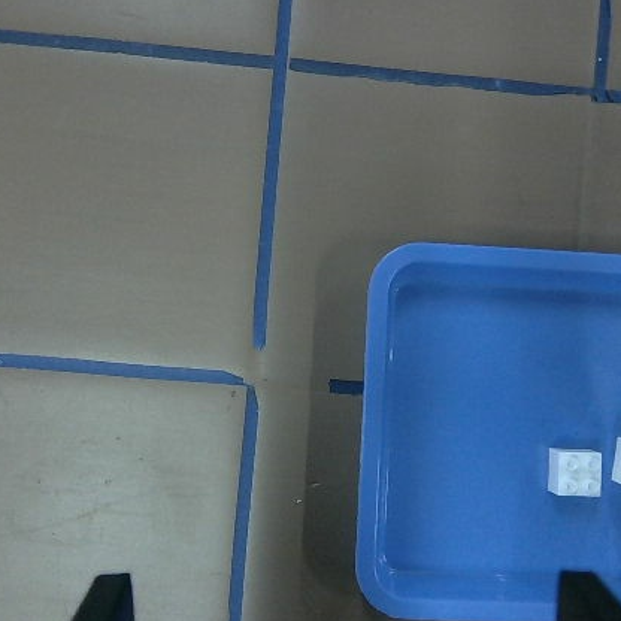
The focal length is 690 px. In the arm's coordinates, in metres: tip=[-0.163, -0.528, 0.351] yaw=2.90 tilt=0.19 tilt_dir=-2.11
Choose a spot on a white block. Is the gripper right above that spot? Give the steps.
White block: at (575, 470)
Where the gripper would land: (289, 441)
Error right in the image ~ 0.208 m
Error up in the image ~ -0.025 m
Image right, in the arm's axes = (cos(yaw), sin(yaw)) = (cos(2.90), sin(2.90)) = (-0.971, 0.239)
Image up, in the arm's axes = (-sin(yaw), cos(yaw)) = (-0.239, -0.971)
Move = error right * image right + error up * image up = 0.208 * (-0.971, 0.239) + (-0.025) * (-0.239, -0.971) = (-0.196, 0.074) m
New position = tip + move = (-0.163, -0.528) + (-0.196, 0.074) = (-0.359, -0.454) m
Distance to move = sqrt((-0.196)**2 + 0.074**2) = 0.210 m
Lined up (within 0.02 m)? 0.210 >= 0.02, so no
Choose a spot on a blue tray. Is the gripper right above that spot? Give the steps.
Blue tray: at (508, 354)
Where the gripper would land: (289, 441)
Error right in the image ~ 0.168 m
Error up in the image ~ 0.062 m
Image right, in the arm's axes = (cos(yaw), sin(yaw)) = (cos(2.90), sin(2.90)) = (-0.971, 0.239)
Image up, in the arm's axes = (-sin(yaw), cos(yaw)) = (-0.239, -0.971)
Move = error right * image right + error up * image up = 0.168 * (-0.971, 0.239) + 0.062 * (-0.239, -0.971) = (-0.178, -0.020) m
New position = tip + move = (-0.163, -0.528) + (-0.178, -0.020) = (-0.341, -0.548) m
Distance to move = sqrt((-0.178)**2 + (-0.020)**2) = 0.179 m
Lined up (within 0.02 m)? 0.179 >= 0.02, so no
